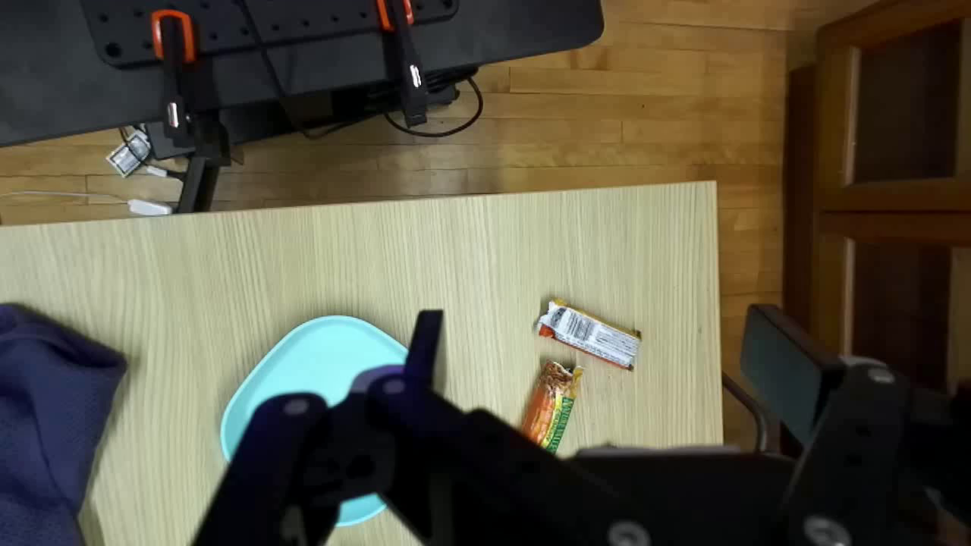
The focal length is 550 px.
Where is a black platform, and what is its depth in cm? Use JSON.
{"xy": [303, 45], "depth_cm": 49.7}
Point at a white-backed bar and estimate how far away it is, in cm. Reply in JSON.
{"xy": [592, 335], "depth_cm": 59.4}
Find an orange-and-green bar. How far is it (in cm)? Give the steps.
Location: (548, 410)
Edges: (530, 396), (570, 411)
Span in the image = √((570 - 530)² + (411 - 396)²) = 43 px
Physical span ≈ 4.6 cm
Distance from the camera = focal length · physical span / span in the image = 550 · 4.6 / 43 = 58.8 cm
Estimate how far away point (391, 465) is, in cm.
10.2
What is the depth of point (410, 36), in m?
0.500
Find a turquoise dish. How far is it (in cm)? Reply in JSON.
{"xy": [303, 371], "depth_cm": 54.3}
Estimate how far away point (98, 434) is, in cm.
48.3
